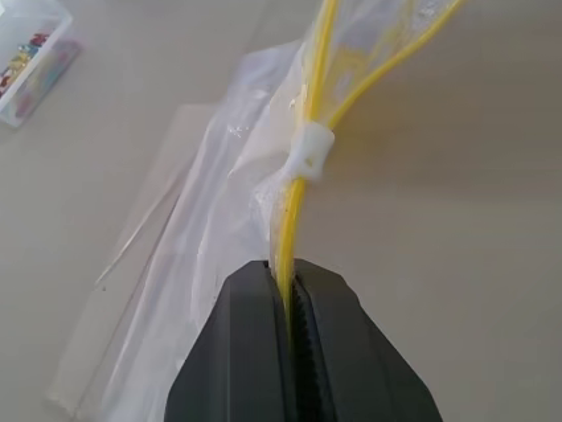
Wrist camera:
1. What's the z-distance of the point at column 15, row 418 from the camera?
It's roughly 232 millimetres from the lens.
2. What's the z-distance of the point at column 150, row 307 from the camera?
It's roughly 230 millimetres from the lens.
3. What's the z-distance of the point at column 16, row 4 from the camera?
It's roughly 423 millimetres from the lens.
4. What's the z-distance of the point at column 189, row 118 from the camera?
It's roughly 290 millimetres from the lens.
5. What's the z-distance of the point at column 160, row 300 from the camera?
It's roughly 229 millimetres from the lens.
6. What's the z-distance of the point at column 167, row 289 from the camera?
It's roughly 231 millimetres from the lens.
